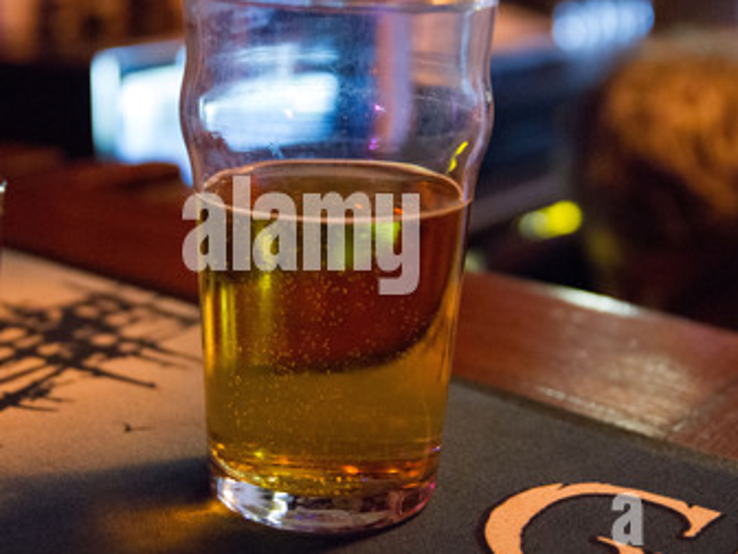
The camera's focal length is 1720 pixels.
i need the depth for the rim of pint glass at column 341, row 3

45.6 cm

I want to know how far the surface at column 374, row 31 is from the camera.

47.0 cm

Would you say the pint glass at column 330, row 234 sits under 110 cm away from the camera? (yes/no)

yes

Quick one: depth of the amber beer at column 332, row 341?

47.0 cm

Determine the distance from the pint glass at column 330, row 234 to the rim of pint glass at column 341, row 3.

6.2 cm

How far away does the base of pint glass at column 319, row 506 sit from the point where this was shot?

47.3 cm

